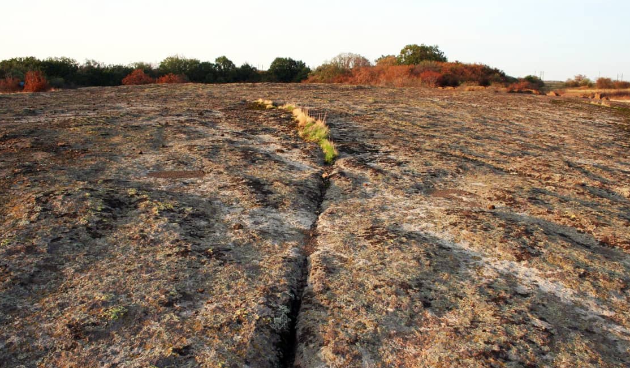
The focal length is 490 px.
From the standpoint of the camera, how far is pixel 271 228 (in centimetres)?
356

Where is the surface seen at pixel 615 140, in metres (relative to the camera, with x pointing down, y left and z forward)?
(-0.76, -5.19, 8.36)

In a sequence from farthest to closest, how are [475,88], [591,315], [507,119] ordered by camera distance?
1. [475,88]
2. [507,119]
3. [591,315]

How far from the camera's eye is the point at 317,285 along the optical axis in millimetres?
2749

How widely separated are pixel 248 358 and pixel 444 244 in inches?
68.6

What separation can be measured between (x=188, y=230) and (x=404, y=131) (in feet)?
17.0

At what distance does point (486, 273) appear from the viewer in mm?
2941

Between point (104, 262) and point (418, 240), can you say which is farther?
point (418, 240)

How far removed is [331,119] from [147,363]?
7.07 meters

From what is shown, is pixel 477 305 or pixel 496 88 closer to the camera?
pixel 477 305

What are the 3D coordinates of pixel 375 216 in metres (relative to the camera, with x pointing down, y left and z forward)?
(0.26, -0.48, 3.86)

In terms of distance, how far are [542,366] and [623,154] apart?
6.20 m

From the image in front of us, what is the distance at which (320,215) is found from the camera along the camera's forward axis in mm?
3907

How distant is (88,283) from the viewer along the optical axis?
260 centimetres

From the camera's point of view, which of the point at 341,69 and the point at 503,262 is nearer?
the point at 503,262

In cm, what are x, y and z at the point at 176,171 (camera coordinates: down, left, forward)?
(-12, 137, 482)

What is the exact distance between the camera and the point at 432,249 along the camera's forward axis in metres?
3.24

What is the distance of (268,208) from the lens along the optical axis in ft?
13.0

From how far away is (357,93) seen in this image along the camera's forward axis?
15.1m

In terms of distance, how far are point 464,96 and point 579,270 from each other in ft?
43.1

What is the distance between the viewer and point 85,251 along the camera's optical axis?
2.98 metres

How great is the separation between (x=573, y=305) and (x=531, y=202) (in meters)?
1.83

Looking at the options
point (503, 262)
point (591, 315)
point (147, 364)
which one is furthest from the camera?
point (503, 262)
